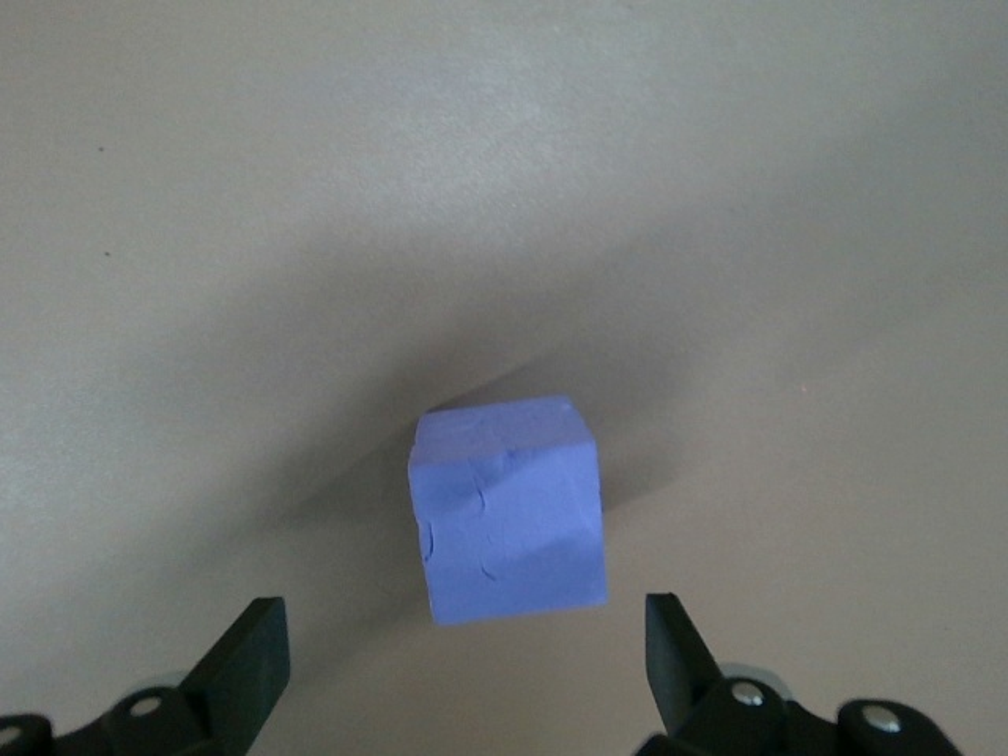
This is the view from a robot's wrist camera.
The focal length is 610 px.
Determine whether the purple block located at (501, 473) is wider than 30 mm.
yes

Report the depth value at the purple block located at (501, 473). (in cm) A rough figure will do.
It's 19 cm away.

